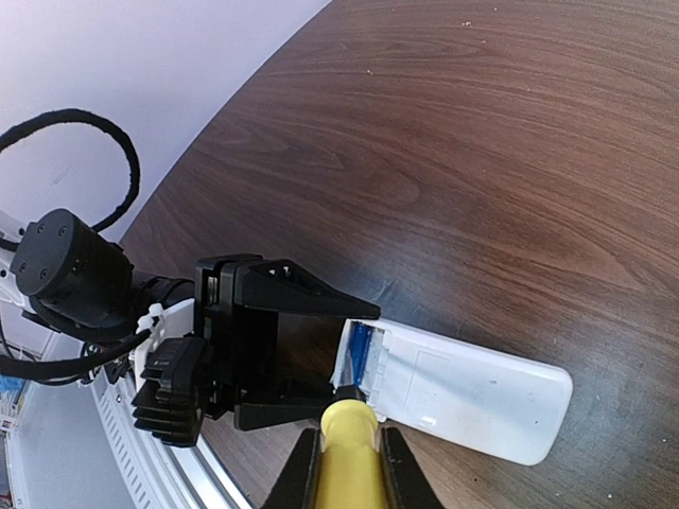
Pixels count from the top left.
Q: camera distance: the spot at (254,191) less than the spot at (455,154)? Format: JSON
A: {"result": false}
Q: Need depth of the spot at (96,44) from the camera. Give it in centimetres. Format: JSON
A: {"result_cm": 41.9}
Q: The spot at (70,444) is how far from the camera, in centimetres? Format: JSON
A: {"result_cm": 35.3}
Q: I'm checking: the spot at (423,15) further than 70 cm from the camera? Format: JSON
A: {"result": false}
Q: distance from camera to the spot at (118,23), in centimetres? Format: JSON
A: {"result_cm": 42.9}
